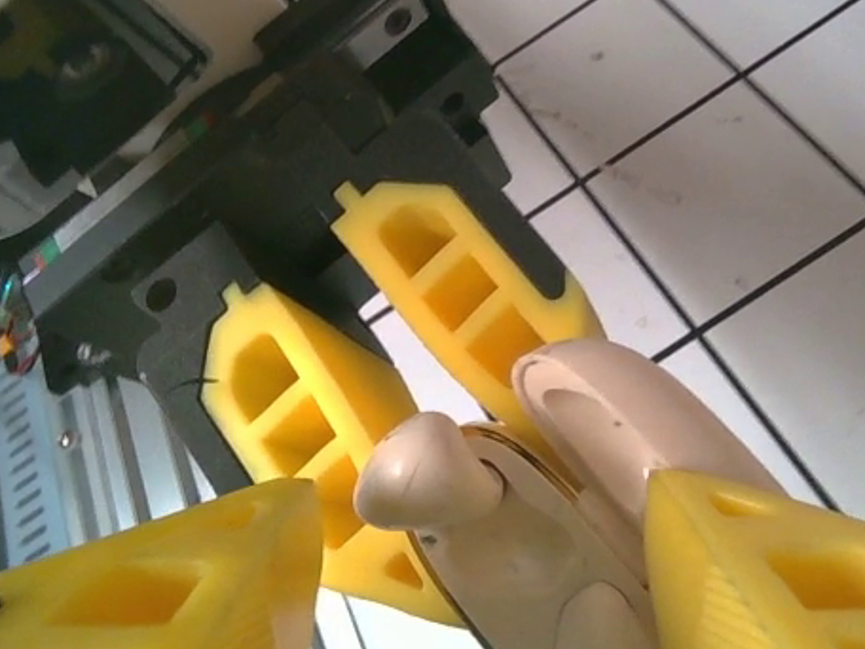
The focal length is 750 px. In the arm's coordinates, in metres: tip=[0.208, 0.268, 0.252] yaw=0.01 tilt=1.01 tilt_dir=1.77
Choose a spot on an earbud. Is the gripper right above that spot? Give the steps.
Earbud: pixel (423, 471)
Going straight down, the gripper lands at: (492, 518)
Offset right in the image: about -0.006 m
Offset up in the image: about 0.005 m
Image right, in the arm's axes = (cos(yaw), sin(yaw)) = (cos(0.01), sin(0.01)) = (1.000, 0.010)
Image up, in the arm's axes = (-sin(yaw), cos(yaw)) = (-0.010, 1.000)
Move = offset right * image right + offset up * image up = -0.006 * (1.000, 0.010) + 0.005 * (-0.010, 1.000) = (-0.006, 0.005) m
Target = tip + move = (0.208, 0.268) + (-0.006, 0.005) = (0.202, 0.273) m
Distance to move = sqrt((-0.006)^2 + 0.005^2) = 0.008 m
Lined up (within 0.02 m)? 0.008 < 0.02, so yes
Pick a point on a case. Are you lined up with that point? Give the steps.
Case: pixel (571, 598)
Going straight down, the gripper lands at: (492, 518)
Offset right in the image: about 0.008 m
Offset up in the image: about -0.009 m
Image right, in the arm's axes = (cos(yaw), sin(yaw)) = (cos(0.01), sin(0.01)) = (1.000, 0.010)
Image up, in the arm's axes = (-sin(yaw), cos(yaw)) = (-0.010, 1.000)
Move = offset right * image right + offset up * image up = 0.008 * (1.000, 0.010) + (-0.009) * (-0.010, 1.000) = (0.008, -0.009) m
Target = tip + move = (0.208, 0.268) + (0.008, -0.009) = (0.216, 0.259) m
Distance to move = sqrt(0.008^2 + (-0.009)^2) = 0.012 m
Lined up (within 0.02 m)? 0.012 < 0.02, so yes
